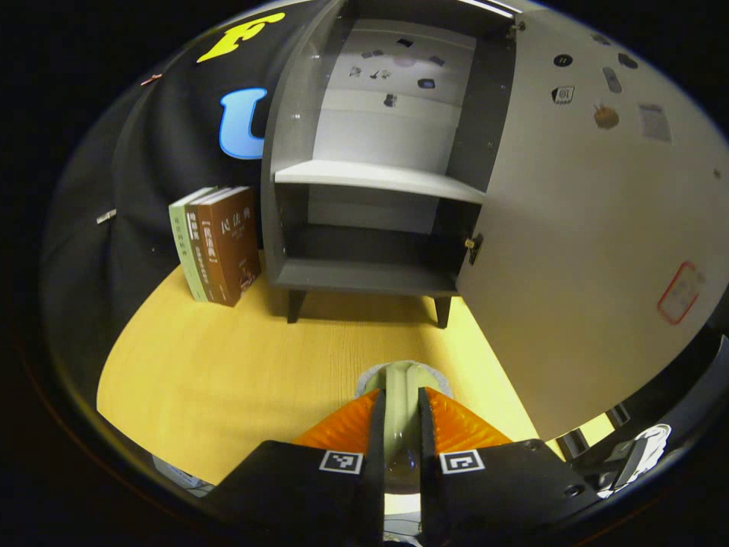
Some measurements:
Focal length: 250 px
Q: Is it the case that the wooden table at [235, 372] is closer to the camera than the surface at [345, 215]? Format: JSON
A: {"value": true}
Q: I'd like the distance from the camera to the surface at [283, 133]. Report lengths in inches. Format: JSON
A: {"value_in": 12.1}
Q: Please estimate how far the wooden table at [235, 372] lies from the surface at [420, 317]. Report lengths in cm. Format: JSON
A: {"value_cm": 40.8}
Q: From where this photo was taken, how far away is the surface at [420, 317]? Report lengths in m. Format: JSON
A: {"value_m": 0.529}
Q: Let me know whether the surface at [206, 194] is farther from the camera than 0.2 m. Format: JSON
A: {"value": true}
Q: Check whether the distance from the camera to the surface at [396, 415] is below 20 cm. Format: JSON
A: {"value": true}
